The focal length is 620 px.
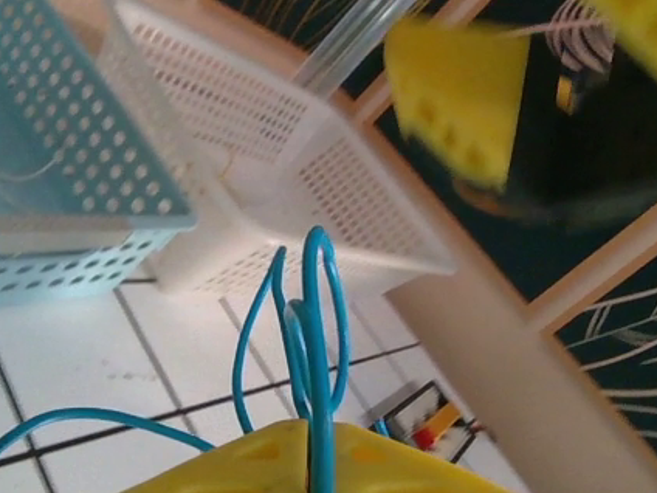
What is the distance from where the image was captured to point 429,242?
0.64m

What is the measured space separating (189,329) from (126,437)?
0.365ft

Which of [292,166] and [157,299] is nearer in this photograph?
[157,299]

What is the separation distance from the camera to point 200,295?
1.469ft

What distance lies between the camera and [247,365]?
17.56 inches

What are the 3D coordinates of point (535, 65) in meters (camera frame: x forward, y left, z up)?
(0.226, -0.076, 0.066)

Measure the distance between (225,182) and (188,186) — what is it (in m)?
0.24

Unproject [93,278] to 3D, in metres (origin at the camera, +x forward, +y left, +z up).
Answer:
(0.356, 0.139, -0.019)

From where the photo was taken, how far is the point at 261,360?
463 mm

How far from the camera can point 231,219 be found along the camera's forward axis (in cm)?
35.3

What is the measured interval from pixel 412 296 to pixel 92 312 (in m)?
0.49

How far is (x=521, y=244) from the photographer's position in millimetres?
730

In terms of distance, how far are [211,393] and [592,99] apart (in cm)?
28.5

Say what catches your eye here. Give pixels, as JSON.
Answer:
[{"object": "blue cable", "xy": [310, 323]}]

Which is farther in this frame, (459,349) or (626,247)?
(459,349)

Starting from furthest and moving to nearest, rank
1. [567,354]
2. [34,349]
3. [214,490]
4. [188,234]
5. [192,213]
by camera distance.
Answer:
[567,354], [188,234], [192,213], [34,349], [214,490]

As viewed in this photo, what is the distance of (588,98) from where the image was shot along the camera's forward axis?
22.5cm

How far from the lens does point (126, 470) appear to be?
0.31 m
